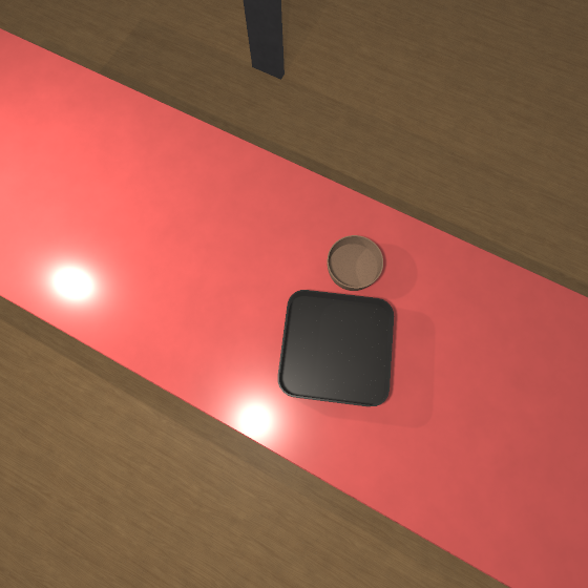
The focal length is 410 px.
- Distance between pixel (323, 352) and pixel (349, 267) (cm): 17 centimetres
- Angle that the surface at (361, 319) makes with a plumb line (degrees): 90 deg
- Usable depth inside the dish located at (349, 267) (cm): 3 centimetres
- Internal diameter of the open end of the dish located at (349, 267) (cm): 10 centimetres
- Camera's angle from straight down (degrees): 16 deg
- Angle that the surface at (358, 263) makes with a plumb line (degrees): 90 deg
